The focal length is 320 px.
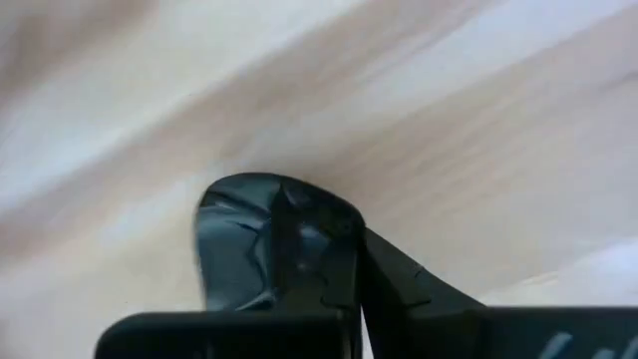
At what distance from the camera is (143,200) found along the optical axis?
0.501 feet

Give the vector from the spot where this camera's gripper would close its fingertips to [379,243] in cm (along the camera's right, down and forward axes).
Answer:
(0.6, -0.2, -1.9)

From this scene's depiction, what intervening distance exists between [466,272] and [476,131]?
0.224ft

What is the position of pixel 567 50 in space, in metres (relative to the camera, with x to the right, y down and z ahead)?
(0.096, -0.051, 0.124)

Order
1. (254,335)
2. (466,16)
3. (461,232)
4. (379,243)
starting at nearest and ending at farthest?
(254,335) < (379,243) < (466,16) < (461,232)

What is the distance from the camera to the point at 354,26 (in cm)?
12.6

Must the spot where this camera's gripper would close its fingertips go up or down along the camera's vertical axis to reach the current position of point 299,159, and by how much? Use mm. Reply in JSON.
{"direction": "up", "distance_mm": 29}

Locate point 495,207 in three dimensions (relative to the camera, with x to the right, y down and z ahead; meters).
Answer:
(0.078, 0.011, 0.144)

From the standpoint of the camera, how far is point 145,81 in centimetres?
13.6

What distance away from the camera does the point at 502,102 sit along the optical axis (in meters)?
0.13

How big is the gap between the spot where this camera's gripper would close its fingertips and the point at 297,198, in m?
0.03

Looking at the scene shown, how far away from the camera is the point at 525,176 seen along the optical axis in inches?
5.49

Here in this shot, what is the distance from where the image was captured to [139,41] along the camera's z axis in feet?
0.43

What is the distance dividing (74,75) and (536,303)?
238 mm

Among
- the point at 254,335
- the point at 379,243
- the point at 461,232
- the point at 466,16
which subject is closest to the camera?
the point at 254,335

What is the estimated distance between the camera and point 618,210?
0.14 metres

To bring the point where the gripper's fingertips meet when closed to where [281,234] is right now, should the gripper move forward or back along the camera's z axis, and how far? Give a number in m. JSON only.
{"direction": "forward", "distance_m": 0.024}

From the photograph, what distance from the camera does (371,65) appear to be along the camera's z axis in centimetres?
12.9

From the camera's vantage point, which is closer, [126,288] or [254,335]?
[254,335]

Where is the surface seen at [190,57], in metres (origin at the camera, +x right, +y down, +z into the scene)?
(-0.054, -0.052, 0.132)

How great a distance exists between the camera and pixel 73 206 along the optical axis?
156mm

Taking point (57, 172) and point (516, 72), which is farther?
point (57, 172)

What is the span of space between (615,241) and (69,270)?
0.879 feet

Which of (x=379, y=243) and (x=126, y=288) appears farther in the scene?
(x=126, y=288)

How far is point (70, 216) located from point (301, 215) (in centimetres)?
11.9

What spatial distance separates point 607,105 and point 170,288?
21.6cm

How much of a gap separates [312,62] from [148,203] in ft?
0.33
